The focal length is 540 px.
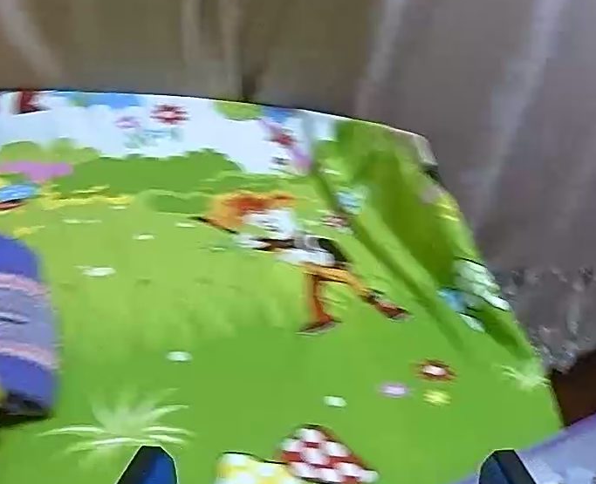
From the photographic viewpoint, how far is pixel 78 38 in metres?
0.623

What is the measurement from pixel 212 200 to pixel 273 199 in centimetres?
7.5

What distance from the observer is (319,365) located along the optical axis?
41.6 cm

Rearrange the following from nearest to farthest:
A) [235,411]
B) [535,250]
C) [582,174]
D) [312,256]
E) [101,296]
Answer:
[235,411], [101,296], [312,256], [582,174], [535,250]

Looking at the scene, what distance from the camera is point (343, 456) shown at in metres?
0.340

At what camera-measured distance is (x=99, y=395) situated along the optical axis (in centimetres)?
33.7

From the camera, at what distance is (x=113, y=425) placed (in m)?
0.319

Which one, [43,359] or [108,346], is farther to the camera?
[108,346]

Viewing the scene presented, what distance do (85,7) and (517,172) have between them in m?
0.740

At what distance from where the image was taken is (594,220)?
1.012m

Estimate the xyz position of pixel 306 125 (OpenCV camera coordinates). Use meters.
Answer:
(0.012, -0.170, 0.771)

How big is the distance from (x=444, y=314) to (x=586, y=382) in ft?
4.367

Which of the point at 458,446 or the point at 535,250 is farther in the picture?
the point at 535,250

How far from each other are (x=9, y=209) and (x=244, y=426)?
1.173 ft

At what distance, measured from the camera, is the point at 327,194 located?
2.222ft

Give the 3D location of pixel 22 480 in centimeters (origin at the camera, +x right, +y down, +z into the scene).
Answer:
(-16.4, 13.4, 26.4)

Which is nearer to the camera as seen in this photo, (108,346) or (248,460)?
(248,460)

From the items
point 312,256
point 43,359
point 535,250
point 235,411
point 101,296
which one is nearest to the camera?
point 43,359

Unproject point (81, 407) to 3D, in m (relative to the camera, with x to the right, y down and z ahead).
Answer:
(-0.144, 0.105, 0.323)

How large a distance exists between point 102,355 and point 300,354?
0.155 metres

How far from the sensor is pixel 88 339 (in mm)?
381

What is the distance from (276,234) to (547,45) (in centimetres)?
55.0

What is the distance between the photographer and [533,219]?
967 millimetres
